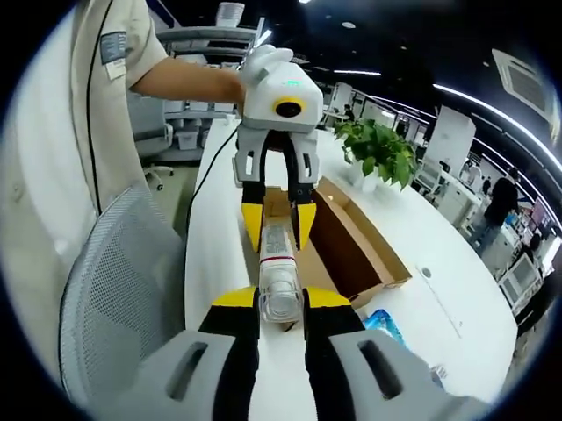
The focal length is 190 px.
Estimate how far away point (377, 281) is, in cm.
25.8
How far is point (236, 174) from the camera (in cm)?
17.9
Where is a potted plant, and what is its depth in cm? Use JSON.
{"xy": [381, 153], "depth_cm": 59.2}
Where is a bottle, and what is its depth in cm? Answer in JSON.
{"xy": [279, 287], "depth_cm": 10.8}
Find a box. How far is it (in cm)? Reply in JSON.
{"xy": [346, 258], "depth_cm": 33.4}
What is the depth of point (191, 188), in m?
1.851
